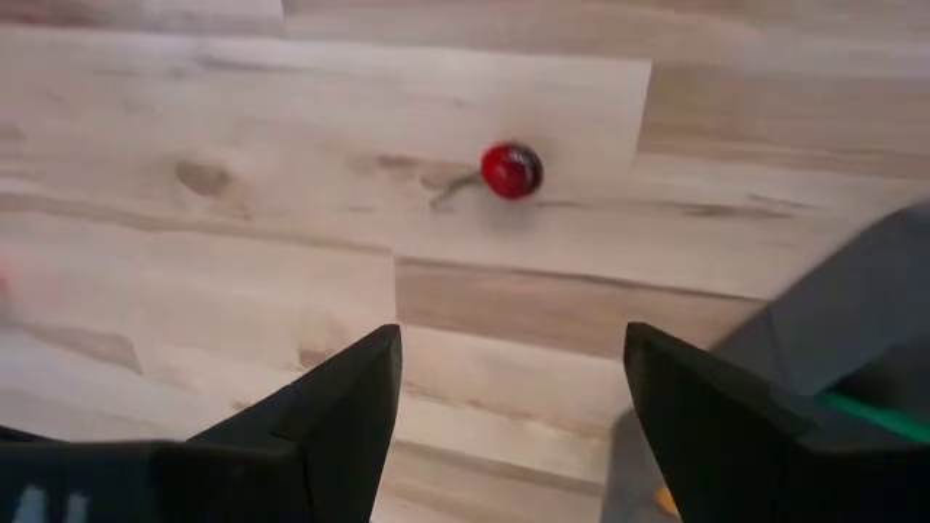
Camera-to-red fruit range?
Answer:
Roughly 177 mm.
